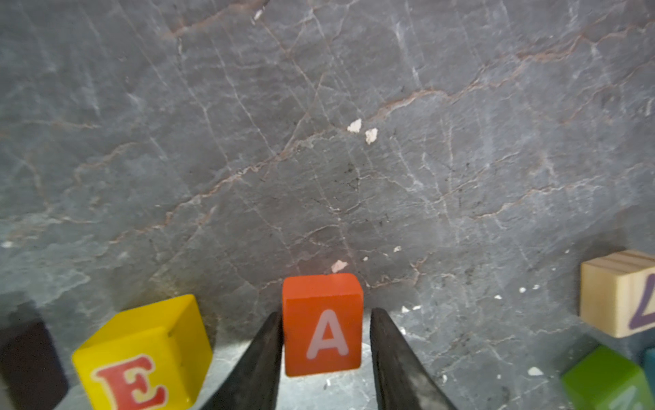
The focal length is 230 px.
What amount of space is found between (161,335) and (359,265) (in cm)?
7.2

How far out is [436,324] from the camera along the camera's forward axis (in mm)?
106

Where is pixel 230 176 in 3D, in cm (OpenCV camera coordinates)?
(-3.6, -0.7, 8.4)

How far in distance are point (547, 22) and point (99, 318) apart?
206mm

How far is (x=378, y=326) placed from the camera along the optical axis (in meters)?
0.083

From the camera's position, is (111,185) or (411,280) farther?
(411,280)

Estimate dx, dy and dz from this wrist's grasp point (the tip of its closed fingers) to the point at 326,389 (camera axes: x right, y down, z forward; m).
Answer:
(-0.001, 0.031, 0.008)

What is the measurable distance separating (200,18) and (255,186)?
0.055 m

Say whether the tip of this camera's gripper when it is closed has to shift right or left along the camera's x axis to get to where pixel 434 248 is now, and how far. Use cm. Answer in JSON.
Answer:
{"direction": "right", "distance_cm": 4.7}

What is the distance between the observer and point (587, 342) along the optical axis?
12.1cm

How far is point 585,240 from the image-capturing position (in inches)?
4.40

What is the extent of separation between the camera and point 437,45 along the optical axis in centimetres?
8.8

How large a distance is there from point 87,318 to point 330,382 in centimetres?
9.9

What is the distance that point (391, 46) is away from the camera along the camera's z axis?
8.6 centimetres

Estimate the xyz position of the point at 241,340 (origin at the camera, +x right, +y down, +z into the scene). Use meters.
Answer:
(-0.035, 0.056, 0.094)

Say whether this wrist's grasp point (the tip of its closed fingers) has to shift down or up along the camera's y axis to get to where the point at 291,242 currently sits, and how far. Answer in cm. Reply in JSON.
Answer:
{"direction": "up", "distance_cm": 3.3}

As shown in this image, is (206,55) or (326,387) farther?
(326,387)

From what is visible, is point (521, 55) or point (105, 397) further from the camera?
point (521, 55)

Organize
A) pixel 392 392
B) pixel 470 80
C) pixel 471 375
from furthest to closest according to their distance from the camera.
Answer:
pixel 471 375, pixel 470 80, pixel 392 392

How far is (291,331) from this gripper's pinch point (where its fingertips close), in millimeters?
20

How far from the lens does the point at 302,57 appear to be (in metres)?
0.082

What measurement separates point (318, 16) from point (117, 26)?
6.5 cm

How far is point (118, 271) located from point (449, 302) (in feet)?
0.447

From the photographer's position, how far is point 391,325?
8.2cm

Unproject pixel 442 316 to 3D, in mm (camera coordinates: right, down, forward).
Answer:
(54, 53, 106)

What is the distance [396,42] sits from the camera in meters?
0.086

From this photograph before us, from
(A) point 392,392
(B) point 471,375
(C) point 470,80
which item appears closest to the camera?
(A) point 392,392
